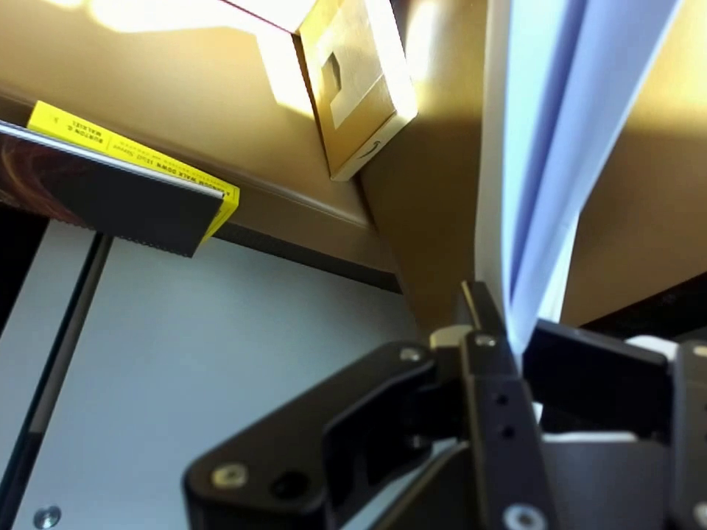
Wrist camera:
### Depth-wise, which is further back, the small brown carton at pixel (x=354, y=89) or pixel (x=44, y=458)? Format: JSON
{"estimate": "pixel (x=44, y=458)"}

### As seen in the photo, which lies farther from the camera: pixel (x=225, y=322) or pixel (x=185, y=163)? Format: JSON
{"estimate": "pixel (x=225, y=322)"}

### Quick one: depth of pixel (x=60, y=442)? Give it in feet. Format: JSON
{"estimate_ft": 5.8}

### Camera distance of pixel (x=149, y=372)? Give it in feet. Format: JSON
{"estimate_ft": 6.4}

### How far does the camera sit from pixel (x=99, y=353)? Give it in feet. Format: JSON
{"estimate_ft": 6.3}

